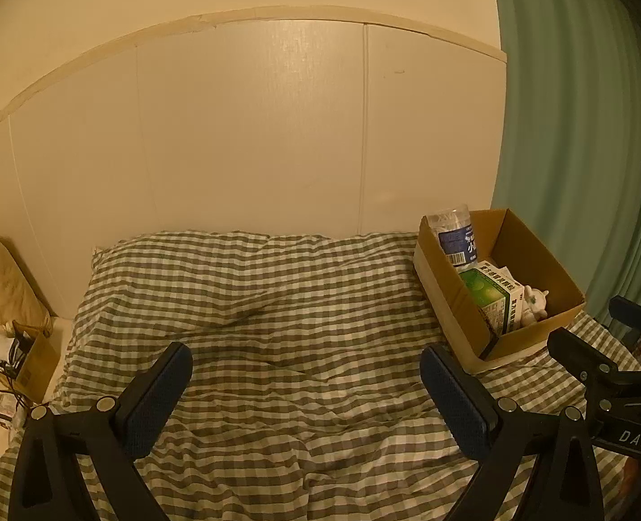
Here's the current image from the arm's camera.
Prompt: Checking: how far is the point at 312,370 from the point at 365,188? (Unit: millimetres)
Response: 328 millimetres

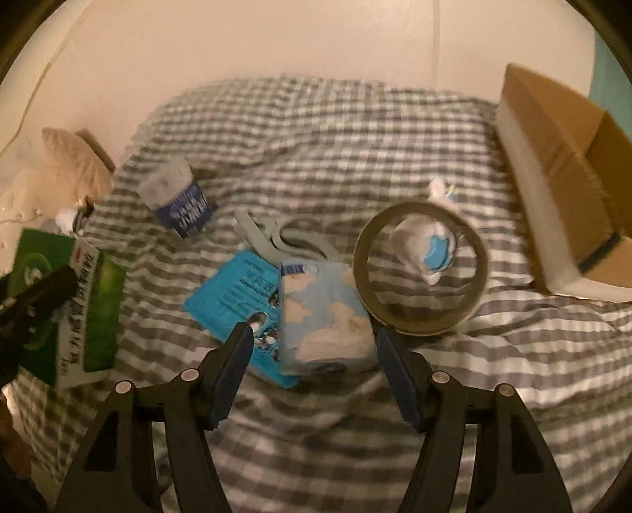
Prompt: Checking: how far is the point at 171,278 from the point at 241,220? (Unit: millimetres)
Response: 86 millimetres

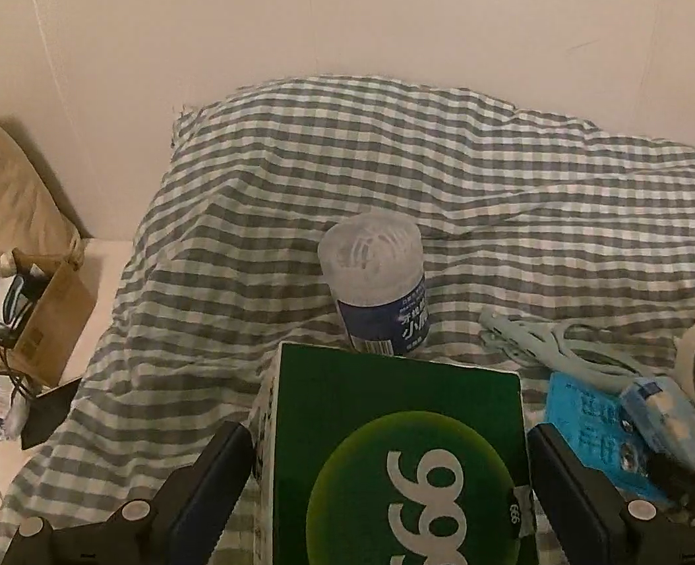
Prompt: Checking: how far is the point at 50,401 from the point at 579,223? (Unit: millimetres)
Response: 625 millimetres

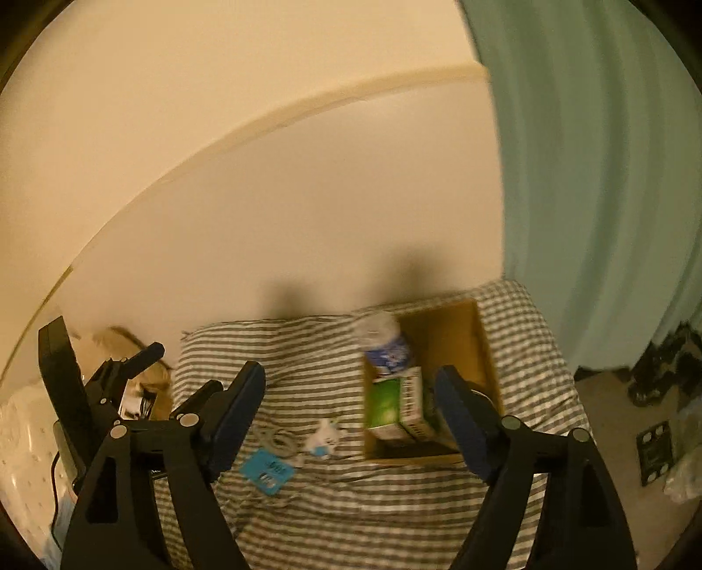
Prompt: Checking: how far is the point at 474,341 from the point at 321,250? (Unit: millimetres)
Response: 326 millimetres

